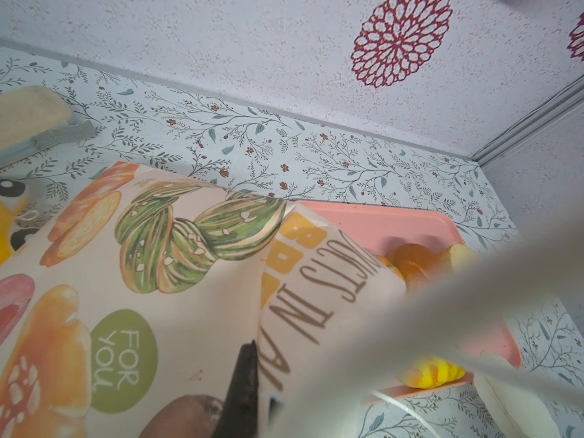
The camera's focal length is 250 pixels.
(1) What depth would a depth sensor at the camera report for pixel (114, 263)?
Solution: The depth is 0.115m.
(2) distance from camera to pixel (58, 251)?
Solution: I'd estimate 0.124m.
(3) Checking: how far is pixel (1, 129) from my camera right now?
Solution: It's about 0.240m away.
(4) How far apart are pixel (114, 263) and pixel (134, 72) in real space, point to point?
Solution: Somewhere around 0.465m.
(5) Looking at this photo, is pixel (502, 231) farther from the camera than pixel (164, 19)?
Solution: Yes.
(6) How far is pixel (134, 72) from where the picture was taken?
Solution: Pixel (134, 72) sits about 0.424m away.
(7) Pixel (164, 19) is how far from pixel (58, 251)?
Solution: 0.433m or so.
